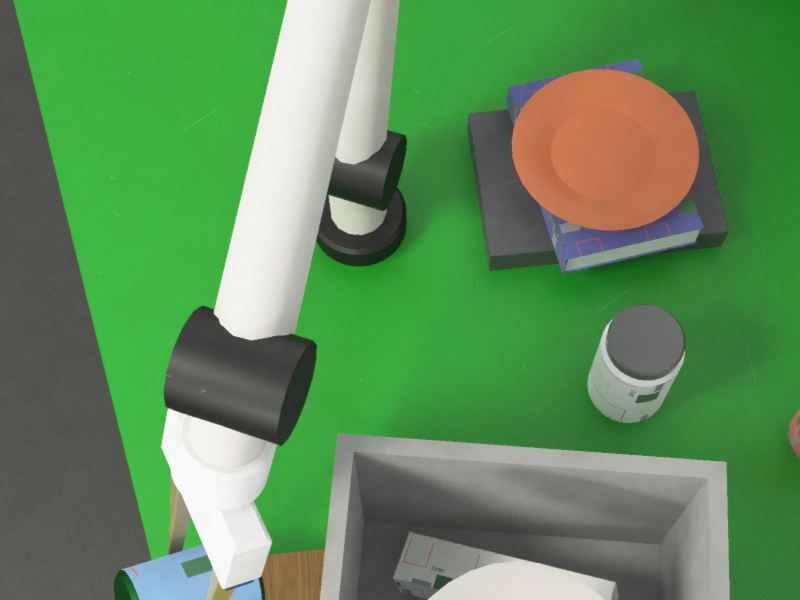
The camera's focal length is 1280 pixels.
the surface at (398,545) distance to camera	117.4 cm
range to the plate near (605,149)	126.4 cm
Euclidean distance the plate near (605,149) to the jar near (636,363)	25.4 cm
